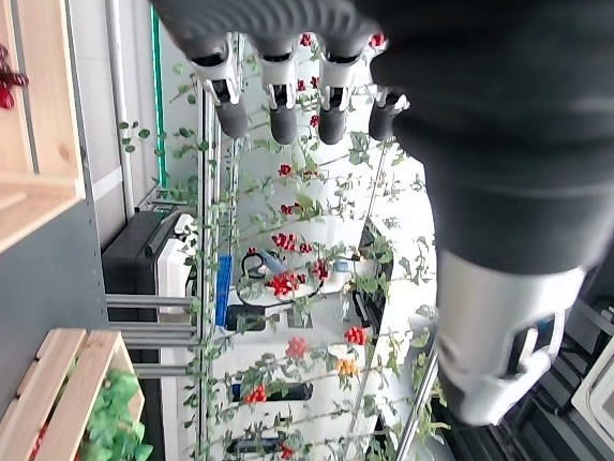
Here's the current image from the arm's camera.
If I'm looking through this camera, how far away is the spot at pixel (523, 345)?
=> 10cm
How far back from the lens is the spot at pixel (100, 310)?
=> 89cm
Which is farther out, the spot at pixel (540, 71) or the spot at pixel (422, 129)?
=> the spot at pixel (422, 129)
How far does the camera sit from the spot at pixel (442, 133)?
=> 8cm
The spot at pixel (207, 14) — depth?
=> 10cm
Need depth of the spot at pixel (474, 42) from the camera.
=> 7cm
